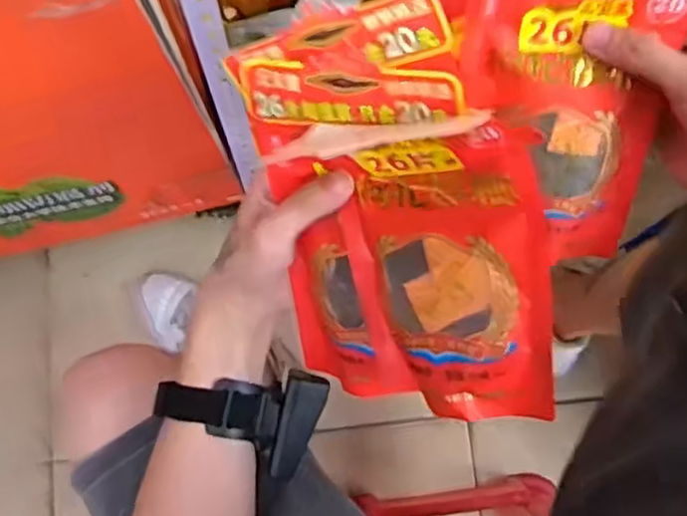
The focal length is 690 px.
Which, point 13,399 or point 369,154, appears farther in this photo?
point 13,399

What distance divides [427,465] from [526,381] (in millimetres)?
676

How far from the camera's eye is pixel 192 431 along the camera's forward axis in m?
0.42

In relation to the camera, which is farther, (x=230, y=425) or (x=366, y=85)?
(x=230, y=425)

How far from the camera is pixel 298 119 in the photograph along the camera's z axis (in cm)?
36.5

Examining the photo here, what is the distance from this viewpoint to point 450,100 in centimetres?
32.5

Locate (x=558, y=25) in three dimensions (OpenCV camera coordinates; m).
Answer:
(0.121, -0.131, 0.390)

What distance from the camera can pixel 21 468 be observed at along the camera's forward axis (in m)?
1.11

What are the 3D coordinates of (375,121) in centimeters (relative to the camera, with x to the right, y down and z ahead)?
(1.6, -7.0, 35.1)

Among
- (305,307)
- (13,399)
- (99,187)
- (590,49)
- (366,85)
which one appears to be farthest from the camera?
(13,399)

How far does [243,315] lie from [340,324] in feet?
0.20

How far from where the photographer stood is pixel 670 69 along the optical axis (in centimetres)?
36.4

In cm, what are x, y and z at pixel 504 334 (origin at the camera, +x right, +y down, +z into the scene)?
(8.3, 3.9, 35.7)

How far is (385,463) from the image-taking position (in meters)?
1.02

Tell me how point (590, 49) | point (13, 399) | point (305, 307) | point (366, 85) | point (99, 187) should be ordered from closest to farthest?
point (366, 85), point (590, 49), point (305, 307), point (99, 187), point (13, 399)

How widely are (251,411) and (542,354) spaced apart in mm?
186

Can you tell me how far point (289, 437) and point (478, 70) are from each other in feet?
0.86

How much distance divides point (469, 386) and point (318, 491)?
214mm

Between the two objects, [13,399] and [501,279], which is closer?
[501,279]

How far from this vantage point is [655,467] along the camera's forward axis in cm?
51.9

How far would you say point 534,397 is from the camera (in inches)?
14.20

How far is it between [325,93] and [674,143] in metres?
0.21

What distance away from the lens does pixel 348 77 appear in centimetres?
33.5
